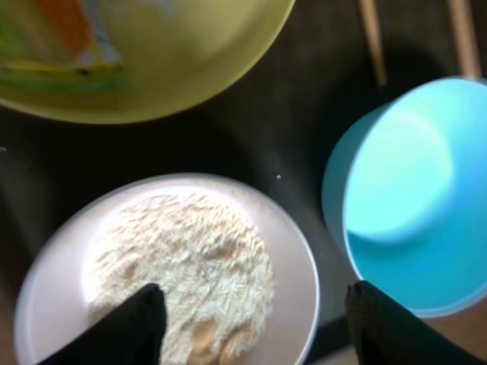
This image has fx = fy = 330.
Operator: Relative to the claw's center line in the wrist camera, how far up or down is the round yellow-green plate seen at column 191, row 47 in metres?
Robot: up by 0.061
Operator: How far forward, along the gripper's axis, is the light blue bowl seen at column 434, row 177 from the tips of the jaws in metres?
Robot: 0.117
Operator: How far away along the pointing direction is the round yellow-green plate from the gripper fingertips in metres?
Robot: 0.100
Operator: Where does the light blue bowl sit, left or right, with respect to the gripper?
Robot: right
